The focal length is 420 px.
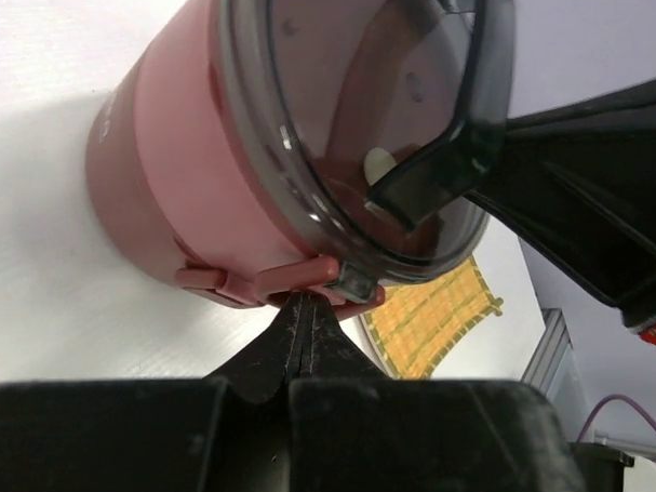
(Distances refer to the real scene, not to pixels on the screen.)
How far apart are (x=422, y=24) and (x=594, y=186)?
89 mm

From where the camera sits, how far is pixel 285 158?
0.126 metres

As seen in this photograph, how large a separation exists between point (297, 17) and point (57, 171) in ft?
0.565

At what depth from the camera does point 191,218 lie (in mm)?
164

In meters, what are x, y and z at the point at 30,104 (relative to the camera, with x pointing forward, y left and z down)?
(0.225, 0.159, -0.076)

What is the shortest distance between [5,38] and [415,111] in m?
0.219

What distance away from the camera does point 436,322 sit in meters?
0.457

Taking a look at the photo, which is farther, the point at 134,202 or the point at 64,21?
the point at 64,21

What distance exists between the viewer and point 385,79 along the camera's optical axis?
154 millimetres

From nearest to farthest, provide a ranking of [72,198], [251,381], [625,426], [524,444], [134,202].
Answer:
[524,444], [251,381], [134,202], [72,198], [625,426]

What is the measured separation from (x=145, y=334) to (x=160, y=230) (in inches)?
3.77

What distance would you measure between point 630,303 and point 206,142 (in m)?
0.149

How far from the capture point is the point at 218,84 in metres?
0.125

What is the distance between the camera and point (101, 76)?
252mm

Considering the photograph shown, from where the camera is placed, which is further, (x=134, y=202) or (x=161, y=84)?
(x=134, y=202)

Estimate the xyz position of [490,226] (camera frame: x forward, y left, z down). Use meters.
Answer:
(0.584, -0.224, -0.027)

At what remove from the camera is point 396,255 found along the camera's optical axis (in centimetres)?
14.8

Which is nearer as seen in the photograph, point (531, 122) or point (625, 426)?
point (531, 122)

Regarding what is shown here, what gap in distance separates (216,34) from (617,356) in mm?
817

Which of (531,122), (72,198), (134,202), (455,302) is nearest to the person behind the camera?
(531,122)

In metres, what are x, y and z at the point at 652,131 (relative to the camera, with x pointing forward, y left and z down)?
(0.116, -0.089, -0.031)

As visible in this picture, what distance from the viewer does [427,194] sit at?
0.441 feet

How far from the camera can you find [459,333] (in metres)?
0.481
